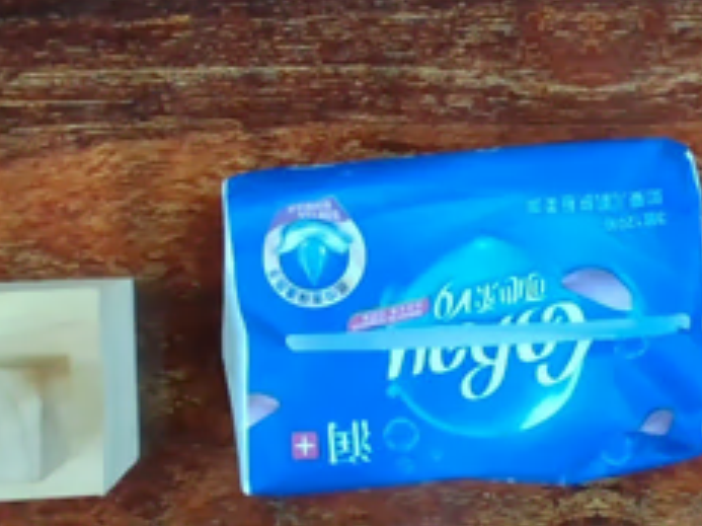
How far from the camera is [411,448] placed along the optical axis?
39.8 cm

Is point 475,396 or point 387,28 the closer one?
point 475,396

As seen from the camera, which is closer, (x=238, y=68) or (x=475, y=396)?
(x=475, y=396)

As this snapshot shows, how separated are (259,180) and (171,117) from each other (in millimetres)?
58

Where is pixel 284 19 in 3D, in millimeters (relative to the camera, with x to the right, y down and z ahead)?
(-22, -79, 444)

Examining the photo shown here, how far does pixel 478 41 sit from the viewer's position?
44.3 centimetres

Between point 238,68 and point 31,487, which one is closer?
point 31,487

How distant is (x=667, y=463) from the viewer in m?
0.42

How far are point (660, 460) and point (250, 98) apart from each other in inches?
6.78

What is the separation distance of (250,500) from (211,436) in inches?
0.96

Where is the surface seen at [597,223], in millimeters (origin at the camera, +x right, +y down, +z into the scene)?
(73, -12, 403)

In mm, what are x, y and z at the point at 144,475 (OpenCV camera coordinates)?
(-67, 69, 450)

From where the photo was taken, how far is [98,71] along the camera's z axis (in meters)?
0.45

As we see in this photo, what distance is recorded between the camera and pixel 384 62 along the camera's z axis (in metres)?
0.44

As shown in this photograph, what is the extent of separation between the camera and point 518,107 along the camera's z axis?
1.456 ft

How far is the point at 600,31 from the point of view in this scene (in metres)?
0.44

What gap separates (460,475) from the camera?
1.327ft

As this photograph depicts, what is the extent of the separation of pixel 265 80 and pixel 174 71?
0.03m

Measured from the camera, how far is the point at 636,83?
0.44m

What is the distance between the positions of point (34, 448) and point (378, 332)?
0.10 meters

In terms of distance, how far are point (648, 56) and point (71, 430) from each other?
0.709 ft
